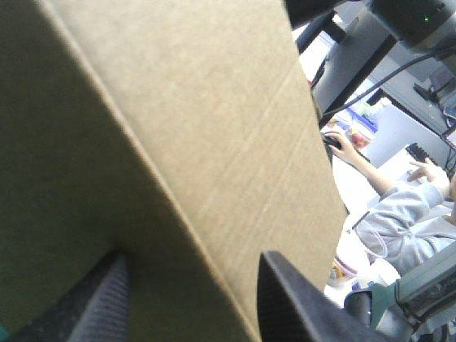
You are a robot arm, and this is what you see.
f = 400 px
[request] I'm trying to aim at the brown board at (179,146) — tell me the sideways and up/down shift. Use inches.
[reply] 0.2 inches to the left and 1.5 inches up
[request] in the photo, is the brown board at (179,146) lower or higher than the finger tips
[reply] higher
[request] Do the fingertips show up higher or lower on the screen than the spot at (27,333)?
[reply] higher
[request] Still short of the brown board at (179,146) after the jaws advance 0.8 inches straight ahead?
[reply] no
